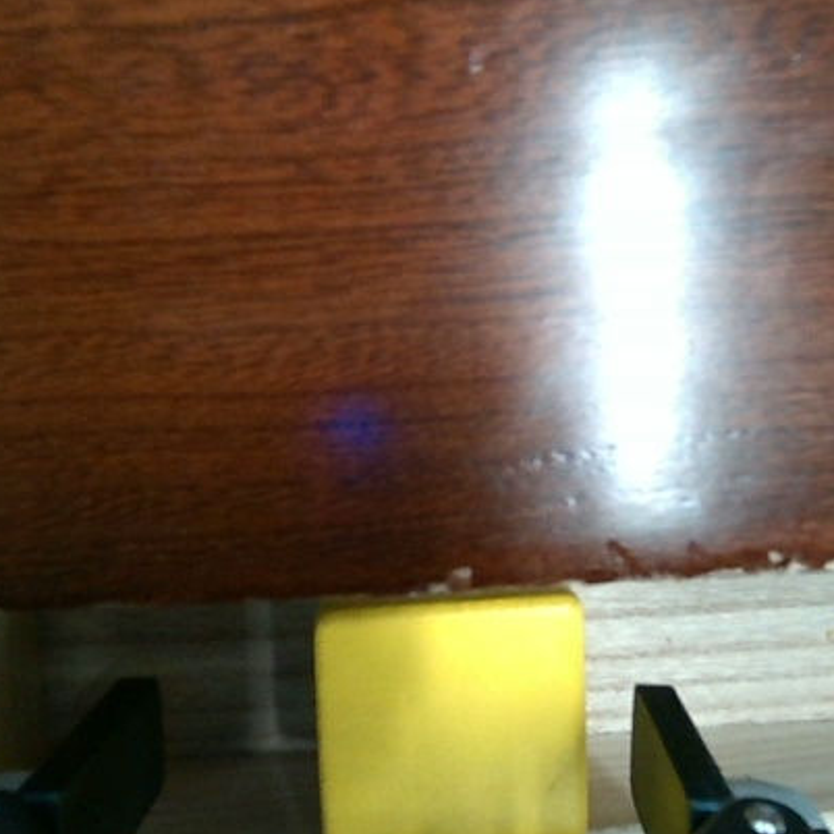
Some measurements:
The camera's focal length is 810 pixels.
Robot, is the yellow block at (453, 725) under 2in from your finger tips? Yes
